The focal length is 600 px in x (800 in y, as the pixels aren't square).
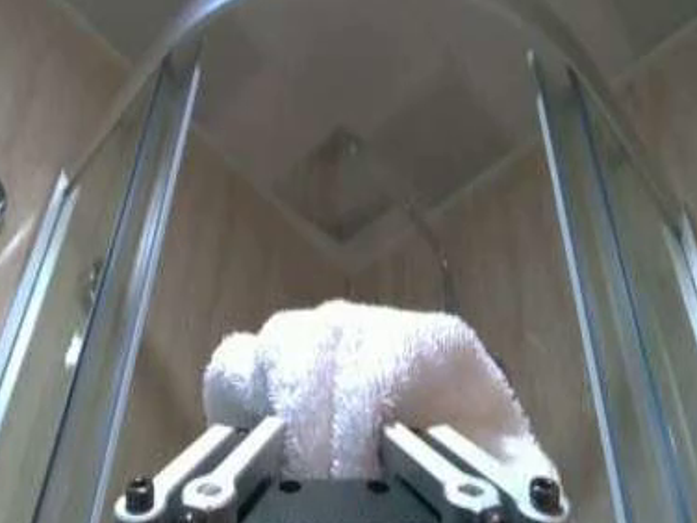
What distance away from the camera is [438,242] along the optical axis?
1.662 meters

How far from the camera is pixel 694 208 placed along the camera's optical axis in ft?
3.840

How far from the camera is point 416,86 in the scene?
1.456 m

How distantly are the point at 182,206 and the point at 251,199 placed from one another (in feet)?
0.808

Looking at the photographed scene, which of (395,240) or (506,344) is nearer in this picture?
(506,344)

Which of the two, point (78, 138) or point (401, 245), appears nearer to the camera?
point (78, 138)

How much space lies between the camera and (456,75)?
1432mm

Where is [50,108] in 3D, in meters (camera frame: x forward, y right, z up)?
(1.282, -0.669, 0.258)

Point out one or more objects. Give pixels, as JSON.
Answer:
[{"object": "towel", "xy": [343, 369]}]

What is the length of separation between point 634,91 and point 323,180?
29.91 inches

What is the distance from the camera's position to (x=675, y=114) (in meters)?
1.280

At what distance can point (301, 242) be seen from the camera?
1.780m

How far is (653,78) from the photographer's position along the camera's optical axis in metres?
1.357

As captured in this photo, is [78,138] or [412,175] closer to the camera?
[78,138]

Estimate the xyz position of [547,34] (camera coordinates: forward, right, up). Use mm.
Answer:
(931, 299, 260)

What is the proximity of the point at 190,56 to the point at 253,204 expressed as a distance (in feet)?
2.266

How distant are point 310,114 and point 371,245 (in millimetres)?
407

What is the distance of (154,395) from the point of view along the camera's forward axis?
1234 millimetres
